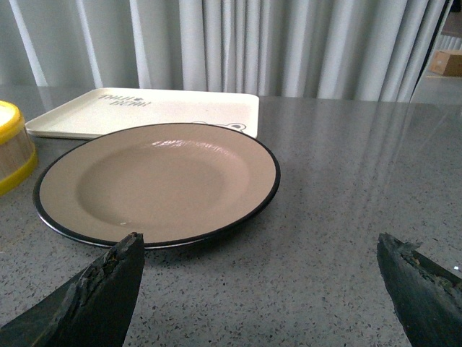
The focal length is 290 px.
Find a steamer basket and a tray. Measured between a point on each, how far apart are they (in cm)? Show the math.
Steamer basket: pixel (18, 155), depth ≈ 33.7 cm
Tray: pixel (103, 111), depth ≈ 57.9 cm
Gap in the image plane ≈ 10.6 cm
Depth gap = 57.9 − 33.7 = 24.2 cm
Straight-line distance = √(gap in the image plane² + depth gap²) = √(10.6² + 24.2²) = 26.4 cm
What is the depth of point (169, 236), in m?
0.203
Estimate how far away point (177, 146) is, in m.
0.359
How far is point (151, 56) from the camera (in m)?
0.673
